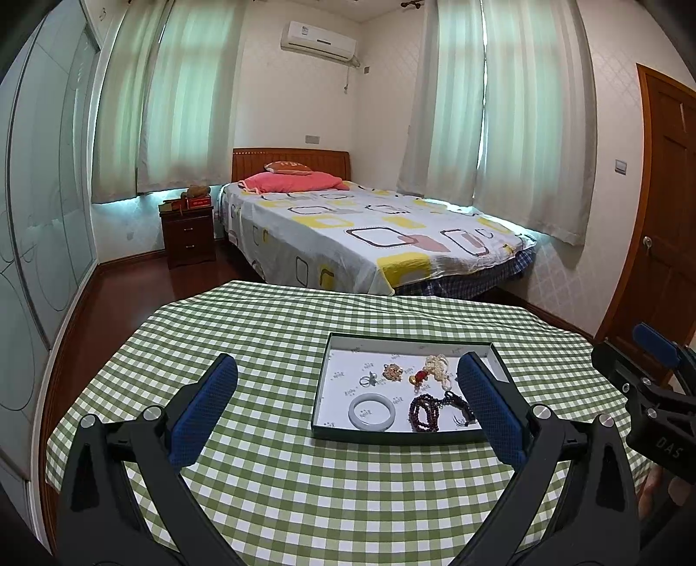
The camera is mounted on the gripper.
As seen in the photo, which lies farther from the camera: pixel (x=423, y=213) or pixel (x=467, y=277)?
pixel (x=423, y=213)
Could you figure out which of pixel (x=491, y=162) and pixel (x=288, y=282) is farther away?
pixel (x=491, y=162)
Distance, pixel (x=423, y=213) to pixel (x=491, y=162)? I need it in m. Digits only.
0.69
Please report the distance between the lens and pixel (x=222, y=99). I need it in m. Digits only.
1.77
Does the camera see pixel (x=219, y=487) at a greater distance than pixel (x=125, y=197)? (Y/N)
N
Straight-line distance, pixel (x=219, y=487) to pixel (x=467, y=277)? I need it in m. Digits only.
1.08
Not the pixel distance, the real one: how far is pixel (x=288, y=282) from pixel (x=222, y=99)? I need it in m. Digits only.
1.90
